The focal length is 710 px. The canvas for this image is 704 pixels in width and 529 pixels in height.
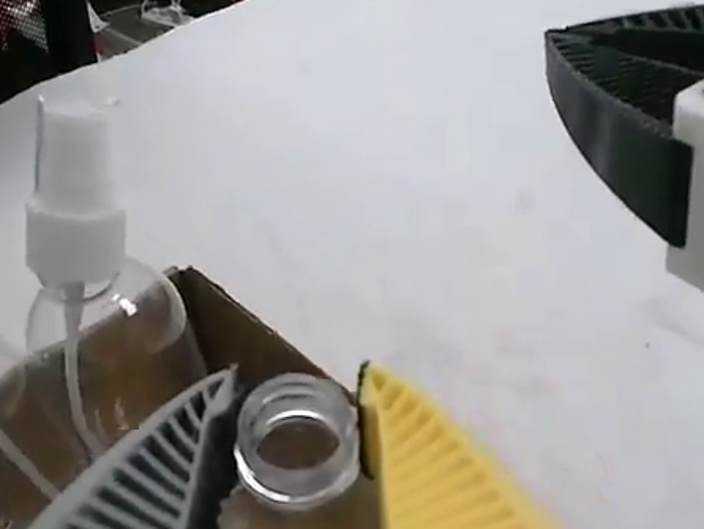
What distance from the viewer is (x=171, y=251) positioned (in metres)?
0.35

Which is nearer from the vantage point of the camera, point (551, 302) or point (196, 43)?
point (551, 302)

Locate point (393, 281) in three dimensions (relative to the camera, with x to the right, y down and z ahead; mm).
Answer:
(19, 8, 327)

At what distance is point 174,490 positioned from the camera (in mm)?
99

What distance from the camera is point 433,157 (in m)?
0.41

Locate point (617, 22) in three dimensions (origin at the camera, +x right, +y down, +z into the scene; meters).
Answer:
(0.064, -0.058, 0.177)

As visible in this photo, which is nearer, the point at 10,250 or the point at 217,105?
the point at 10,250

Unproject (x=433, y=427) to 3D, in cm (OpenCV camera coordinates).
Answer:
(1.3, 2.6, 11.3)

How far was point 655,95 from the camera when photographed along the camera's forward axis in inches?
5.91

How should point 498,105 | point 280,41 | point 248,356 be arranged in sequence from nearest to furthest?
point 248,356 → point 498,105 → point 280,41

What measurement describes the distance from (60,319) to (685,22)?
0.17m

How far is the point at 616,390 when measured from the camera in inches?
10.77

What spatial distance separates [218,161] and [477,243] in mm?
161

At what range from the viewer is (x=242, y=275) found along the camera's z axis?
13.18 inches

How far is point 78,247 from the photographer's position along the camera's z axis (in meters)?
0.17

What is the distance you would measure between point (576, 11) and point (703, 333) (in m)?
0.33

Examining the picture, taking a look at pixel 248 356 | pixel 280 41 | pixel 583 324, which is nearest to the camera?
pixel 248 356

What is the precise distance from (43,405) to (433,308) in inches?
6.81

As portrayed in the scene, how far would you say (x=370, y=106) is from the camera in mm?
452

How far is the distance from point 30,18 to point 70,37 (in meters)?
0.04

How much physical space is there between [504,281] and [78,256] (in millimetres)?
204

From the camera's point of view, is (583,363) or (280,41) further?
(280,41)

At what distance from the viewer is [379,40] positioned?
0.53 metres
